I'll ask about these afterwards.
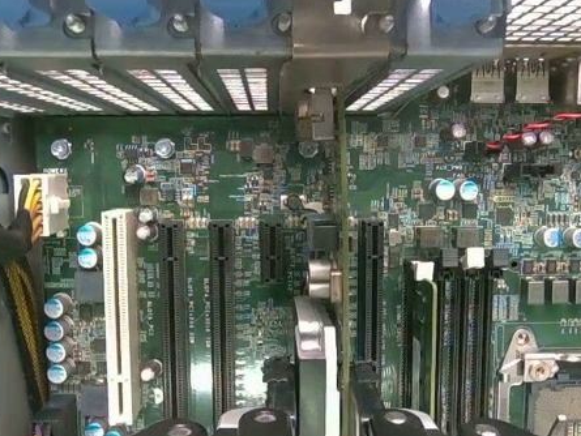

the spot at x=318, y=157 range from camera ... 21.3 cm.
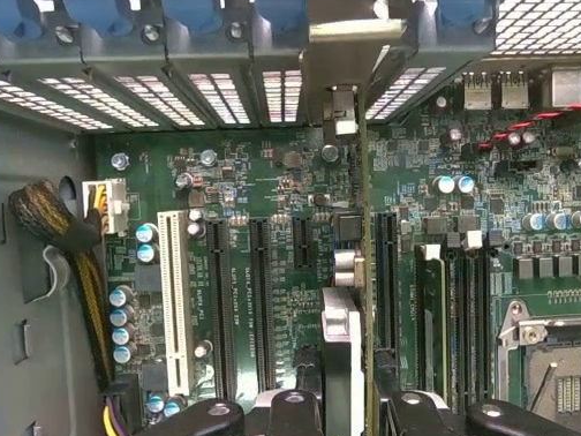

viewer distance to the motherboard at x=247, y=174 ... 22.2 cm.
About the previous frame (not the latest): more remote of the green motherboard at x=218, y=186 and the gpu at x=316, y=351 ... The green motherboard.
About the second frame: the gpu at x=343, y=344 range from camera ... 12.8 cm.
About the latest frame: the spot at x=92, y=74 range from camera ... 12.2 cm.
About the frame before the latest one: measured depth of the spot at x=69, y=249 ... 21.2 cm.
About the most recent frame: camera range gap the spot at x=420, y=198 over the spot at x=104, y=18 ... 12.1 cm.
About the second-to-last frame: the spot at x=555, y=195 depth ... 21.7 cm.
